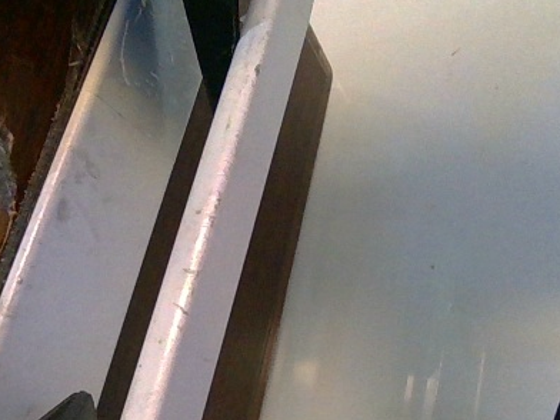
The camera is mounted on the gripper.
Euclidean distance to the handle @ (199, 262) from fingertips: 3 cm
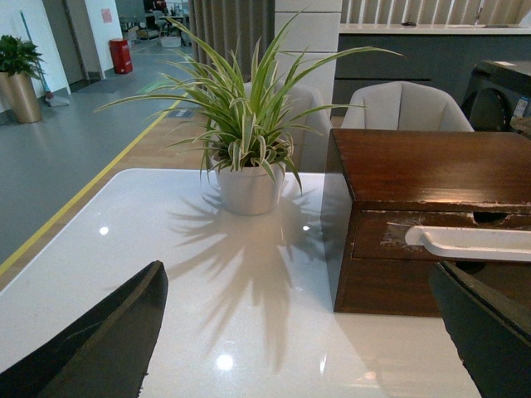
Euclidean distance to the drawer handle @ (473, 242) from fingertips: 40 cm
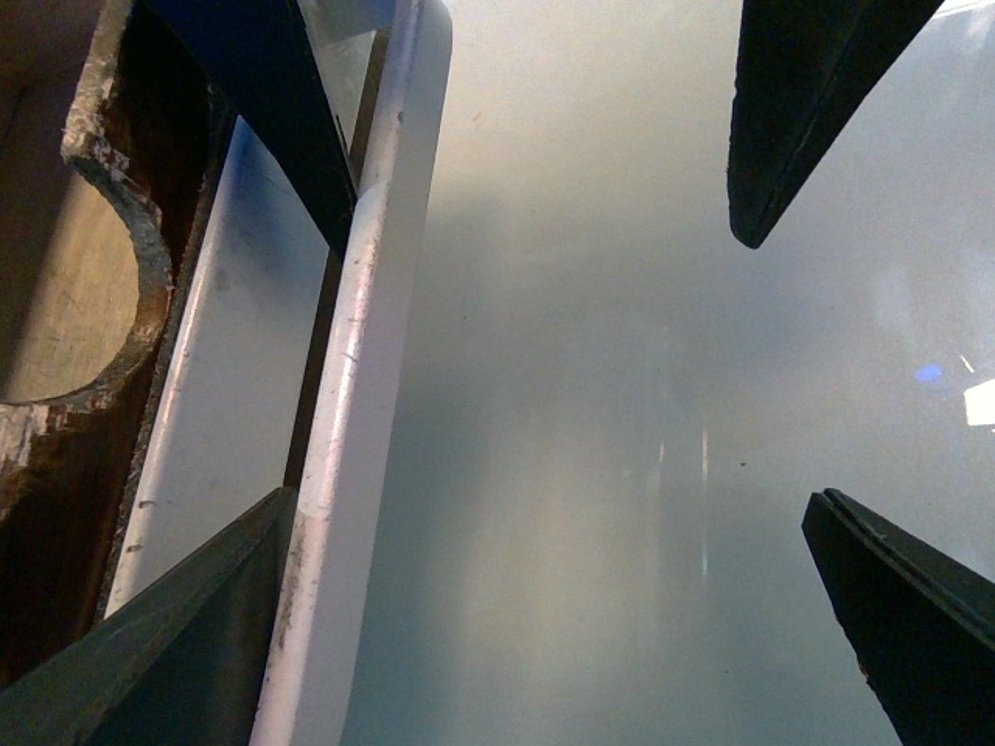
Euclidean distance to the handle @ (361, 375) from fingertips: 4 cm
